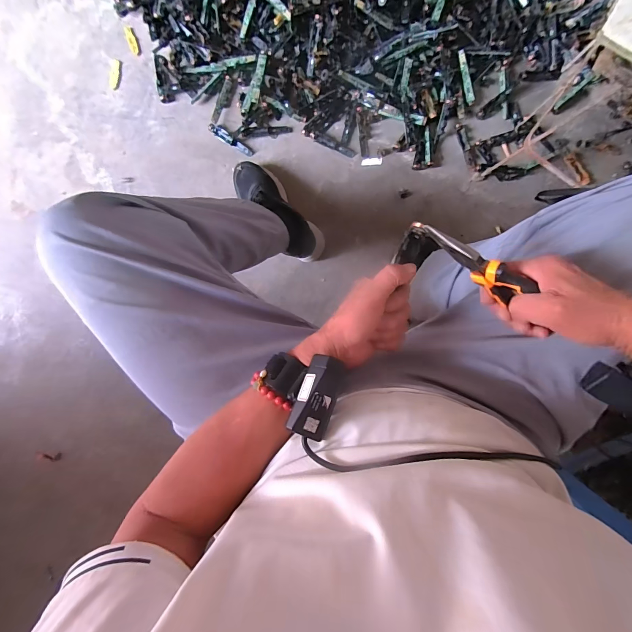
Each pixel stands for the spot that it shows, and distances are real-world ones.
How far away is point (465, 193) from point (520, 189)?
11.9 centimetres

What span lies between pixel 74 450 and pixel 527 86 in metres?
1.37

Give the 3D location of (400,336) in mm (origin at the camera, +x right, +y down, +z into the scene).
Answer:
(89, 22, 334)

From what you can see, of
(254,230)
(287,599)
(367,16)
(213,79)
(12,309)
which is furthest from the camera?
(12,309)

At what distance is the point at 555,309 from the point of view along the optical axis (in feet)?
0.86

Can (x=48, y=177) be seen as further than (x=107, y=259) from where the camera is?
Yes

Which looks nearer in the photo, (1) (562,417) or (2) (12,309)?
(1) (562,417)

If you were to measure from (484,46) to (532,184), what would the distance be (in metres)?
0.31

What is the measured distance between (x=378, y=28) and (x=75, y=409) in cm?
110.3

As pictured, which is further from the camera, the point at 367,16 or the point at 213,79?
the point at 213,79

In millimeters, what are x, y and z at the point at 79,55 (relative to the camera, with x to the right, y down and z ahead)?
(-503, -554, 679)

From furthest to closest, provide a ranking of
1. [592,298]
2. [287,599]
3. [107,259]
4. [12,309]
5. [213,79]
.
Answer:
[12,309]
[213,79]
[107,259]
[592,298]
[287,599]

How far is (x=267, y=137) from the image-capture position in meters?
0.72

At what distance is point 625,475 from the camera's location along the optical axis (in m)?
0.73

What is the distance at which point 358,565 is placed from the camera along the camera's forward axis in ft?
0.60

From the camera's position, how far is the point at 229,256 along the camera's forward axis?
48.6cm

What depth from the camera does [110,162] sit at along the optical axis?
2.395 ft

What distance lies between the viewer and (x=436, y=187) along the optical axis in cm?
70.7

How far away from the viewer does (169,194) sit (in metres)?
0.74

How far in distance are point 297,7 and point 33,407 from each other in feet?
3.57

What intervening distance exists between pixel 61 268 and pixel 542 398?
1.655 feet

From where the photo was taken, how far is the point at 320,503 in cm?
22.9

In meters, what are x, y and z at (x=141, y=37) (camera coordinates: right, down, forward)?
(-0.371, -0.591, 0.677)
